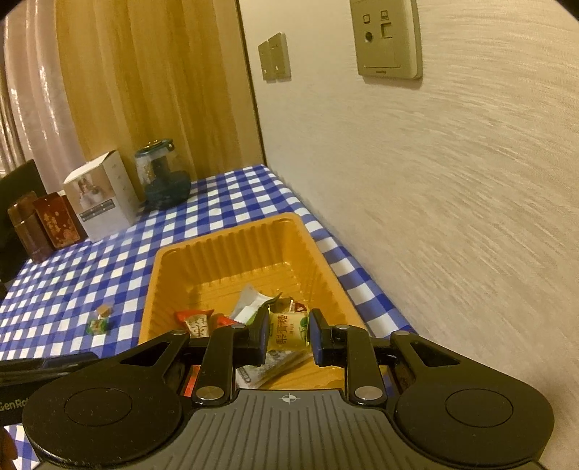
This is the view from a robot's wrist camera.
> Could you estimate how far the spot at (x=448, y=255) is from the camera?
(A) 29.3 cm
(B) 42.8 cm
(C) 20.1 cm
C
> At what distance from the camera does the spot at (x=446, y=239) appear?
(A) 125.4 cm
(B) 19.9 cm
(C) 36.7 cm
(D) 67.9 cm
B
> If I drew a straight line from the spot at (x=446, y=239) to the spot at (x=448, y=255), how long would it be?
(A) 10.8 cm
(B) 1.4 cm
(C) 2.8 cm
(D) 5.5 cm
B
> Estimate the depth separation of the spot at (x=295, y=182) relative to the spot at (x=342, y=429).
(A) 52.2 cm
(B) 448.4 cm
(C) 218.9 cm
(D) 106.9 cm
A
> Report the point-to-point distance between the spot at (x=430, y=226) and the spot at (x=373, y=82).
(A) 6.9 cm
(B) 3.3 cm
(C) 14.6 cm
C
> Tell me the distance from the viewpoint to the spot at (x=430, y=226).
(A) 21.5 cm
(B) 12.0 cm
A
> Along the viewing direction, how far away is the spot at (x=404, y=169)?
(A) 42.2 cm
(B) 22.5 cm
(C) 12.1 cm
B
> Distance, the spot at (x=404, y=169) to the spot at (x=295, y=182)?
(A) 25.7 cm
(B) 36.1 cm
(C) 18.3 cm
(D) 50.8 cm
B
